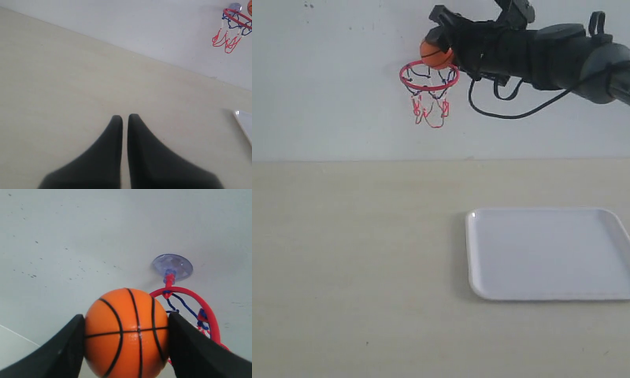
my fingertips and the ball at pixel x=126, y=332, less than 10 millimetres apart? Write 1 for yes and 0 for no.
0
